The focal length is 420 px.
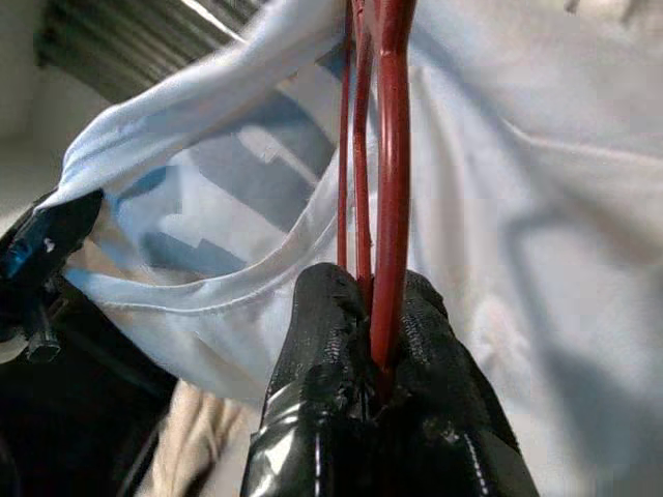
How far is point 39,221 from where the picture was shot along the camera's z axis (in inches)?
9.42

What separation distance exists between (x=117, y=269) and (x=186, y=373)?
7.7cm

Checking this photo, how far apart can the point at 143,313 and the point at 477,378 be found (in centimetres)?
21.9

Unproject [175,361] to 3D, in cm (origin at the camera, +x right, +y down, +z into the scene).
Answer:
(-9.1, 6.6, 24.3)

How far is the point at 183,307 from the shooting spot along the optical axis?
0.234 m

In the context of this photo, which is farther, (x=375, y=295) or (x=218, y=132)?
(x=218, y=132)

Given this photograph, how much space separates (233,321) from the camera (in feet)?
0.764

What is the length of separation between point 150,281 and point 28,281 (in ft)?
0.236

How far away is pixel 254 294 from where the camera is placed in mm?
230

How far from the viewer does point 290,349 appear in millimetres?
66

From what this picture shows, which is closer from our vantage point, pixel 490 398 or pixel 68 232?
pixel 490 398

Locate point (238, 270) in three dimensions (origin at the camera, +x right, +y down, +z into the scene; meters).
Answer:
(-0.052, 0.013, 0.234)

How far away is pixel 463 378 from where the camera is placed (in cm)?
6.1

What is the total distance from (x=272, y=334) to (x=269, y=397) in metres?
0.175

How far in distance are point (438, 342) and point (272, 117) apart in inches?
6.97

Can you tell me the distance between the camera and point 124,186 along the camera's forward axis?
0.241 metres

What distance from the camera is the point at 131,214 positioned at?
0.248 metres

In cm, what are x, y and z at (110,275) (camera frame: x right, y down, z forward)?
(-13.5, 1.7, 25.4)

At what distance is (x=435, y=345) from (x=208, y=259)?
19.5cm

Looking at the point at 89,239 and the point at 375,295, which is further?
the point at 89,239

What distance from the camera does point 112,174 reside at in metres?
0.228
